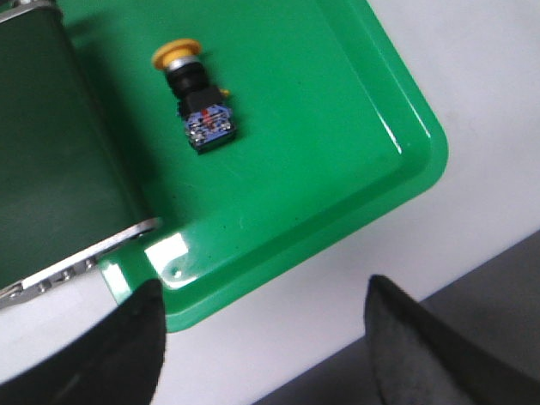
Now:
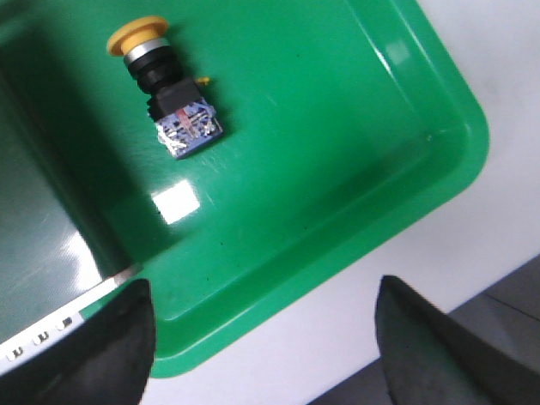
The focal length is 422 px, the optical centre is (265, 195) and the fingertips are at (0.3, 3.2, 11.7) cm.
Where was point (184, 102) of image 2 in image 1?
[208, 104]
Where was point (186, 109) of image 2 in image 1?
[209, 109]
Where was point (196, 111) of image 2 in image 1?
[216, 112]
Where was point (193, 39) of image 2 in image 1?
[220, 63]
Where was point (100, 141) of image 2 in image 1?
[135, 133]
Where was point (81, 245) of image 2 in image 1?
[114, 197]
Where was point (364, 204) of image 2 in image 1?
[346, 200]
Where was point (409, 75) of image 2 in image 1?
[388, 105]
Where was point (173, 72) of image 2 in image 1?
[202, 81]
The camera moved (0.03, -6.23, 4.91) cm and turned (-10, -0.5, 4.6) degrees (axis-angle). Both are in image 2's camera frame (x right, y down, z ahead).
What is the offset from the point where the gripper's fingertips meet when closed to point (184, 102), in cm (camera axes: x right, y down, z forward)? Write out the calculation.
Same point in image 1: (208, 104)
Lens distortion: small
Corrected for the turn = (208, 104) rotated by (10, 0.5, -4.6) degrees = (198, 28)
Shift in y = 28 - 102 = -74 px
Pixels from centre = 28 - 195 = -167 px
Depth = (focal length · move down - pixels from centre · move ahead) / shift = (422 · (-6.23) - (-167) · 4.91) / (-74) = (-2629.06 - (-819.97)) / (-74) = -1809.09 / (-74) = 24.4 cm
Right of the camera = (x - centre x) · depth / focal length = (184 - 265) · 24.4 / 422 = -4.7 cm
Down from the camera = (y - centre y) · depth / focal length = (102 - 195) · 24.4 / 422 = -5.4 cm
From the fingertips = (right, down, depth) - fingertips = (-4.7, -5.4, 24.4) - (0.3, 3.2, 11.7) = (-5.0, -8.6, 12.7) cm
Would closing now pinch that exact spot? no
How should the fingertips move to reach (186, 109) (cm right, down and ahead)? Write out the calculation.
Same point in image 1: (209, 109)
Lens distortion: small
Corrected for the turn = (209, 109) rotated by (10, 0.5, -4.6) degrees = (200, 34)
Shift in y = 34 - 109 = -75 px
Pixels from centre = 34 - 195 = -161 px
Depth = (focal length · move down - pixels from centre · move ahead) / shift = (422 · (-6.23) - (-161) · 4.91) / (-75) = (-2629.06 - (-790.51)) / (-75) = -1838.55 / (-75) = 24.5 cm
Right of the camera = (x - centre x) · depth / focal length = (186 - 265) · 24.5 / 422 = -4.6 cm
Down from the camera = (y - centre y) · depth / focal length = (109 - 195) · 24.5 / 422 = -5.0 cm
From the fingertips = (right, down, depth) - fingertips = (-4.6, -5.0, 24.5) - (0.3, 3.2, 11.7) = (-4.9, -8.2, 12.8) cm
Would closing now pinch that exact spot? no
